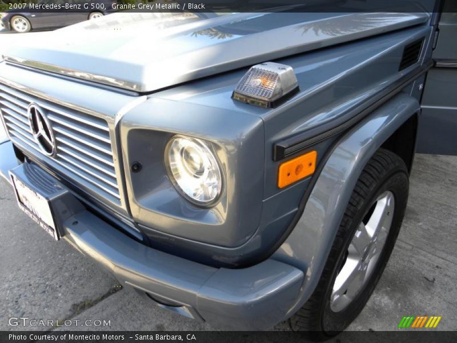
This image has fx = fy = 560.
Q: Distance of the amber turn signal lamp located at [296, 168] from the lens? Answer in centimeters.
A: 133.5
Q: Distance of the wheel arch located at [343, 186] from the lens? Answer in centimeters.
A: 136.4
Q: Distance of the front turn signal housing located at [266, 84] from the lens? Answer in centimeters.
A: 127.5
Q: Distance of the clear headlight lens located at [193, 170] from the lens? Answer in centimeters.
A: 134.2
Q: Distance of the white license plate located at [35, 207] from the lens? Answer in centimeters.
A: 165.3
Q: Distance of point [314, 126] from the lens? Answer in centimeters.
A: 134.6
